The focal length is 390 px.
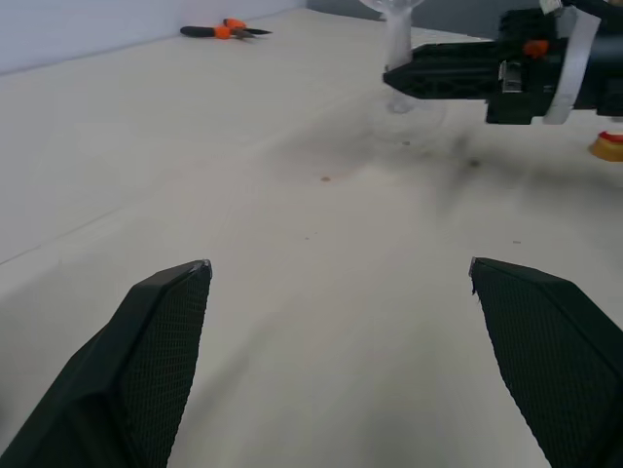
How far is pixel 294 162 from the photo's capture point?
0.328 m

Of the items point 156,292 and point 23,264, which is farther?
point 23,264

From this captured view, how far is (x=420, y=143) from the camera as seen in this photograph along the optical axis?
0.353 meters

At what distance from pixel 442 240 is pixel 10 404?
0.246 metres

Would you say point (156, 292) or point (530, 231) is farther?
point (530, 231)

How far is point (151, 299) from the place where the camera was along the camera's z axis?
0.071 metres

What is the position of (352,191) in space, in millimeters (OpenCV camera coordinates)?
(31, -33, 294)

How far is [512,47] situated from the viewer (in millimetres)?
224

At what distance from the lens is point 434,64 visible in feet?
0.804

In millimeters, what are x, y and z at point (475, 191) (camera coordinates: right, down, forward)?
(125, -34, 292)

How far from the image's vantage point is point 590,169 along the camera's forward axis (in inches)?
12.66

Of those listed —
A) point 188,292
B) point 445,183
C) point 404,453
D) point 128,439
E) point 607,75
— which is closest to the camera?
point 128,439

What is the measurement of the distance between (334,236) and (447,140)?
6.96 inches

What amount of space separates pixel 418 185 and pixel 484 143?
4.07 inches

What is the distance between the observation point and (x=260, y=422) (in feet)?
0.518

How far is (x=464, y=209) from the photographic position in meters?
0.275

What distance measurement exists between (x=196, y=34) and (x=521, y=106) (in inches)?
23.33

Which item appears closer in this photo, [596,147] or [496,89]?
[496,89]

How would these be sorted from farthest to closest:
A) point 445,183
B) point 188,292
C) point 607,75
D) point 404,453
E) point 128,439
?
1. point 445,183
2. point 607,75
3. point 404,453
4. point 188,292
5. point 128,439

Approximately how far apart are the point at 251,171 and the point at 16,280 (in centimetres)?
17.7

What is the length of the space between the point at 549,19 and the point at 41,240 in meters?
0.348

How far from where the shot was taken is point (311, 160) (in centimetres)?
33.1

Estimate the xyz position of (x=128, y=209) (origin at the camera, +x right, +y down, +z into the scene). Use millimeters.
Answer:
(-135, -19, 278)
